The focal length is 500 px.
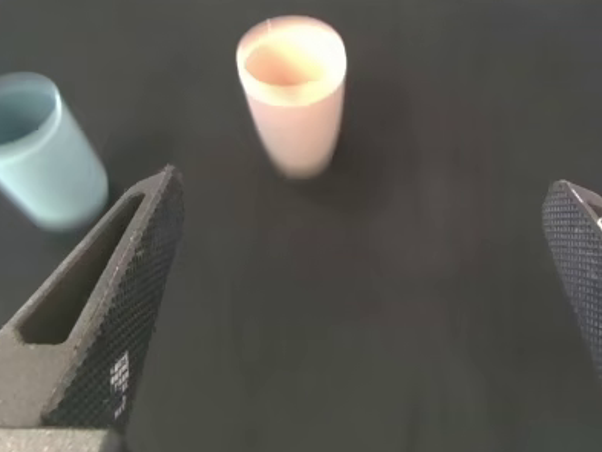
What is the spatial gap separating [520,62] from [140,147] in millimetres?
385

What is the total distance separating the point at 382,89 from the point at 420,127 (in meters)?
0.06

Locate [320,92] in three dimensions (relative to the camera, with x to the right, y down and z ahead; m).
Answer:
(0.014, -0.092, 0.342)

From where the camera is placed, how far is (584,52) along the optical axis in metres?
0.50

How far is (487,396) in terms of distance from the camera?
336mm

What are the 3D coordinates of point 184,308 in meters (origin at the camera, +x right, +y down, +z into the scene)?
(-0.087, 0.062, 0.380)

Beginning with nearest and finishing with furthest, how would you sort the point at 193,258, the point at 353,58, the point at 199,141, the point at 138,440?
the point at 138,440, the point at 193,258, the point at 199,141, the point at 353,58

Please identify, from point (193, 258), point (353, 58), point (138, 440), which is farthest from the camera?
point (353, 58)

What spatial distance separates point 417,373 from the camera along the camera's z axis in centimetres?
34.7

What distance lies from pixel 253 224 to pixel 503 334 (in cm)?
21.1

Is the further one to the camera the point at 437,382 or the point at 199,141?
the point at 199,141

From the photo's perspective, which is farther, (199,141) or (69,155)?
(199,141)

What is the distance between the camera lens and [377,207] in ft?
1.36

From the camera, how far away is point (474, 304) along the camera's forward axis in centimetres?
36.9

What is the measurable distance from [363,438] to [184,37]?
43.5 cm

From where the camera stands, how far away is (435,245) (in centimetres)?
39.4

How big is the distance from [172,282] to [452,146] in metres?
0.27

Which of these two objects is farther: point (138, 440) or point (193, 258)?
point (193, 258)

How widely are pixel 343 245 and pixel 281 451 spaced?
0.512 feet

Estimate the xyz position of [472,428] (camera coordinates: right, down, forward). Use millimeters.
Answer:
(115, 135, 327)

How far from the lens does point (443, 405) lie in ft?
1.10

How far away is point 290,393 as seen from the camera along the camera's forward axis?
0.35 meters

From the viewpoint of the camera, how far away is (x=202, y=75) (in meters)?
0.50
